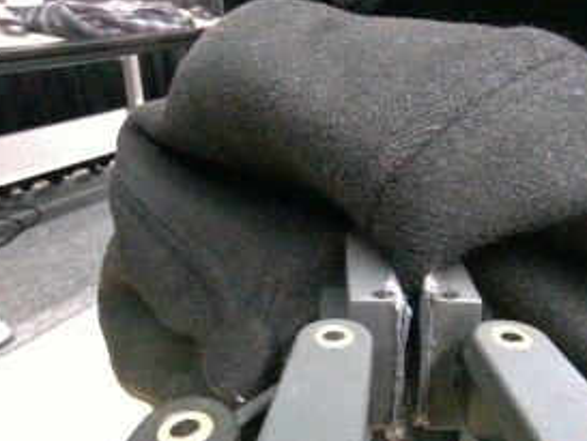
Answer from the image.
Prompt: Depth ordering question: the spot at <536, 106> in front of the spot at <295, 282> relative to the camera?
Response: Yes.

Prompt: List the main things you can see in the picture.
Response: Dark fabric, gripper, table, grey floor

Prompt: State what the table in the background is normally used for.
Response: Holding or working on things

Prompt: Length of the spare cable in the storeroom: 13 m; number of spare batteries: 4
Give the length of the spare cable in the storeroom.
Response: 13 m

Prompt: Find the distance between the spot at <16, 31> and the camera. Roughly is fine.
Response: Around 1.17 m.

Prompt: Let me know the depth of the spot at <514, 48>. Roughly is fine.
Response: Approximately 0.09 m.

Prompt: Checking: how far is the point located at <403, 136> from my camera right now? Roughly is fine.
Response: About 0.08 m.

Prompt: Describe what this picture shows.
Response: A grey metal gripper is up against a bunched piece of dark woven fabric, with a table and a grey floor in the background.

